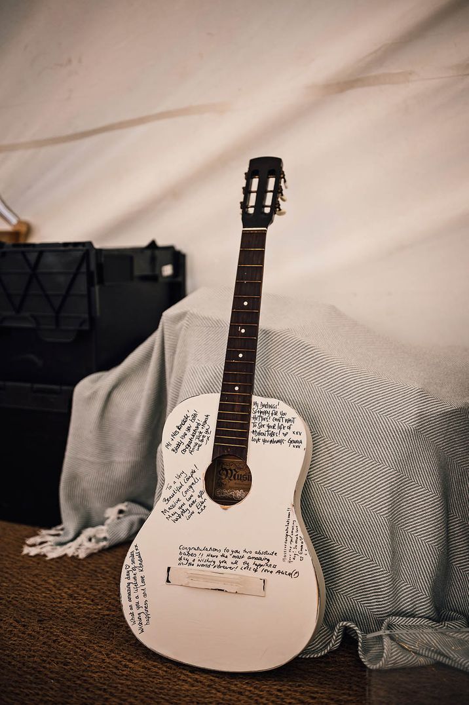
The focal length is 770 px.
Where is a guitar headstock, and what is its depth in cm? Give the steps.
Position in the image: (263, 192)
Endpoints: (256, 227), (270, 156)
Size in pixels = √((270 - 256)² + (227 - 156)²) = 72 px
Real size ≈ 15.3 cm
Depth = focal length × real size / size in pixels = 770 × 15.3 / 72 = 163.6 cm
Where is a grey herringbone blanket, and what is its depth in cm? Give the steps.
Position in the image: (350, 476)
Endpoints: (95, 373), (466, 536)
Size in pixels = √((466 - 95)² + (536 - 373)²) = 405 px
Real size ≈ 82.4 cm
Depth = focal length × real size / size in pixels = 770 × 82.4 / 405 = 156.7 cm
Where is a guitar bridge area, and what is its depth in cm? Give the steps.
Position in the image: (216, 581)
Endpoints: (166, 574), (264, 587)
Size in pixels = √((264 - 166)² + (587 - 574)²) = 99 px
Real size ≈ 18.0 cm
Depth = focal length × real size / size in pixels = 770 × 18.0 / 99 = 140.0 cm
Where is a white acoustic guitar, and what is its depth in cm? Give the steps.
Position in the image: (230, 502)
Endpoints: (216, 668), (261, 157)
Size in pixels = √((261 - 216)² + (668 - 157)²) = 513 px
Real size ≈ 95.6 cm
Depth = focal length × real size / size in pixels = 770 × 95.6 / 513 = 143.5 cm
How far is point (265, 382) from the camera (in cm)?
163.9
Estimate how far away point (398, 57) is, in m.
1.941
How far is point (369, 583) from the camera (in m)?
1.498
